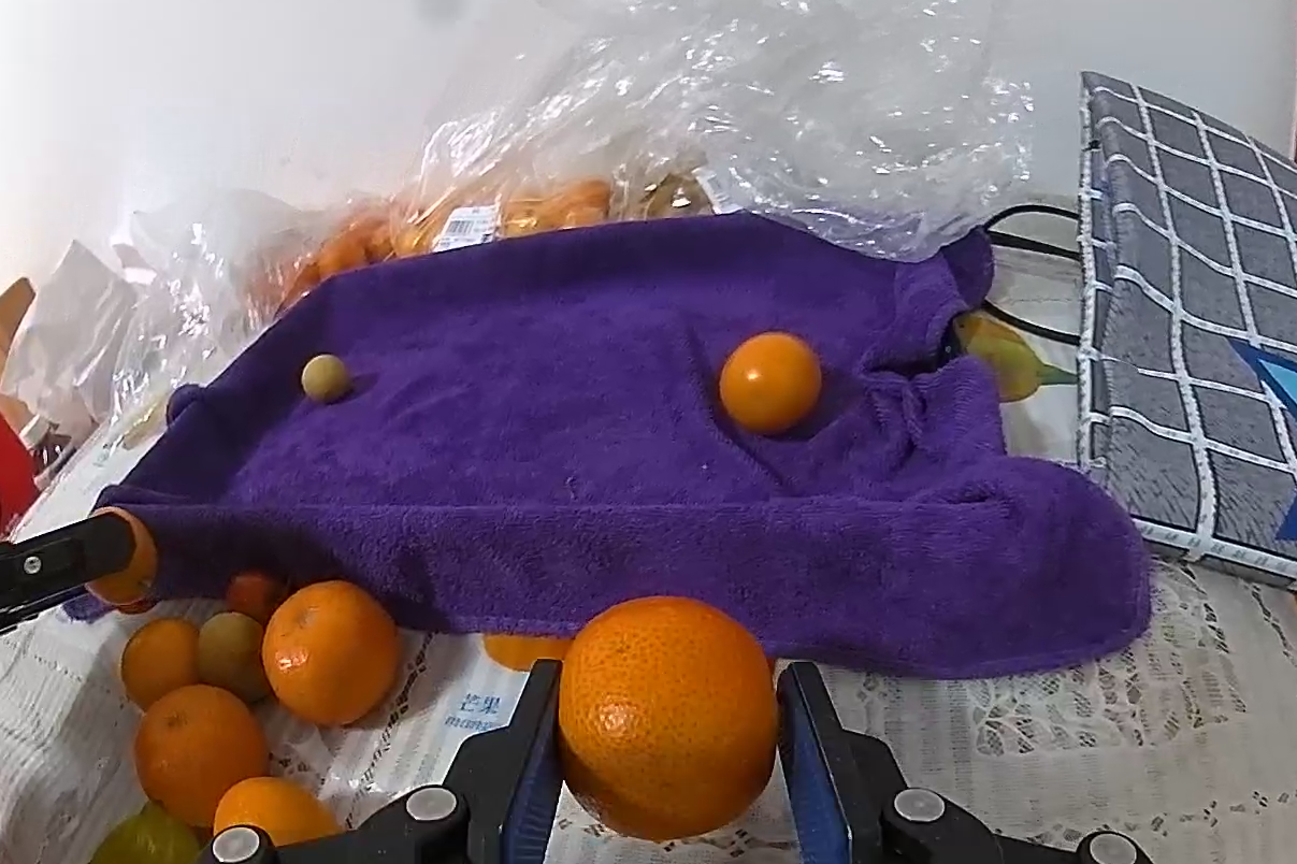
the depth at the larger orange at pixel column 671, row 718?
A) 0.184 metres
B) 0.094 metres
B
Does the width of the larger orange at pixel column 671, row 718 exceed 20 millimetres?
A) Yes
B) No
A
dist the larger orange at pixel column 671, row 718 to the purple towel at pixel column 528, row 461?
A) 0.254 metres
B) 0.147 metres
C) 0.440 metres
B
